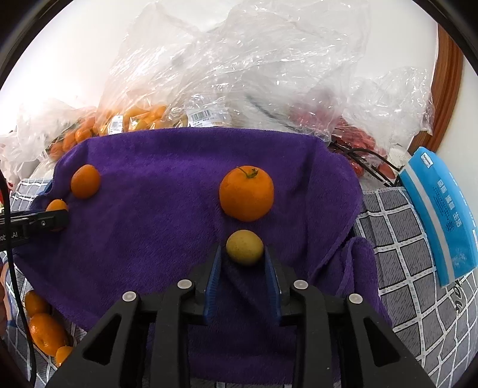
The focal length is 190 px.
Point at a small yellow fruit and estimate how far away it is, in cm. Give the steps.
Location: (245, 246)
Edge pixels: (231, 234), (258, 260)
Size in pixels = sqrt((258 - 231)^2 + (260 - 234)^2) = 37 px
Physical size ≈ 2.4 cm
Distance from the camera = focal length * physical size / size in pixels = 190 * 2.4 / 37 = 12.3 cm
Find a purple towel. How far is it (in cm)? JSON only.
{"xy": [167, 185], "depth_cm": 17.4}
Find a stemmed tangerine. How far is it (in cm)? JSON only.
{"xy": [246, 193], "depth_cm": 12.8}
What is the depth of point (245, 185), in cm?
12.8
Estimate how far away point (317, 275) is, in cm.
10.6
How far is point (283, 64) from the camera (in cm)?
14.0
